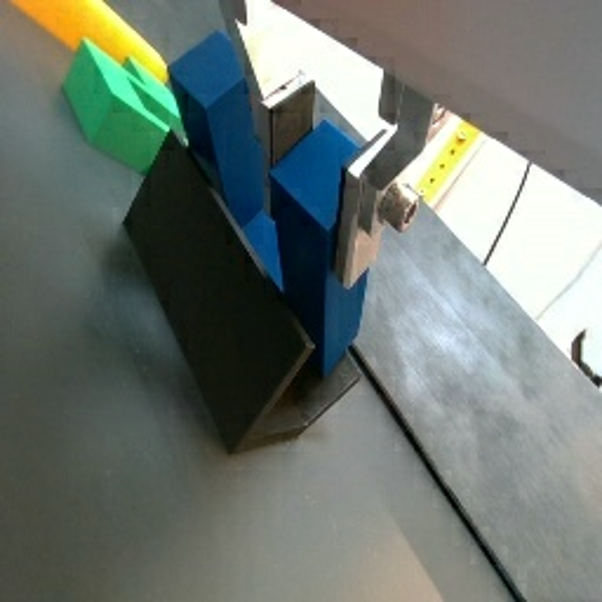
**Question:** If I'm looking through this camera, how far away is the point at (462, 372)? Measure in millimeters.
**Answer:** ~370 mm

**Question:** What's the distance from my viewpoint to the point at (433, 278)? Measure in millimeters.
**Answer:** ~423 mm

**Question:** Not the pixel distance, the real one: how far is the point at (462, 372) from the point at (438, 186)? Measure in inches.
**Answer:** ~9.5 in

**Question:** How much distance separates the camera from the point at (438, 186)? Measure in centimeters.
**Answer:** ~52.9 cm

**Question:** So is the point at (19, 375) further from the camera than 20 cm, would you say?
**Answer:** Nope

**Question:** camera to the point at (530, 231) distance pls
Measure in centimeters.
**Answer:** ~78.3 cm

